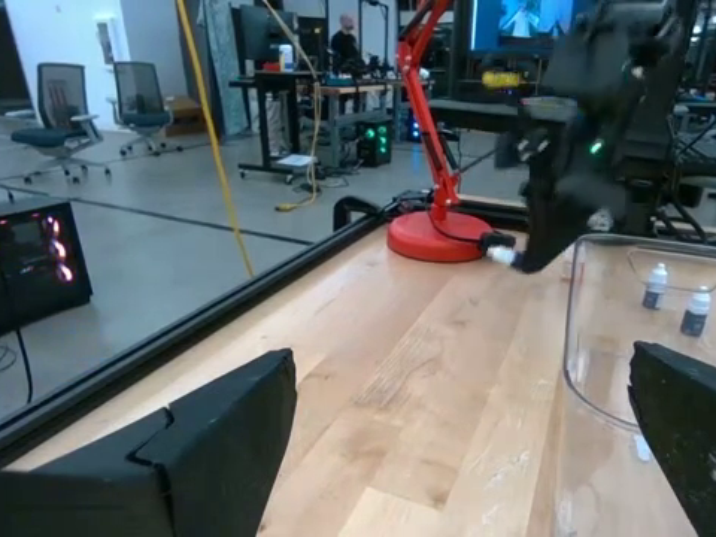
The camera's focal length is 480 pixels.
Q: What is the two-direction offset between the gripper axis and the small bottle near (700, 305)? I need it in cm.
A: Shift 26 cm right and 13 cm down.
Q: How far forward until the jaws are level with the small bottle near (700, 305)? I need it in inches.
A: Roughly 13 in.
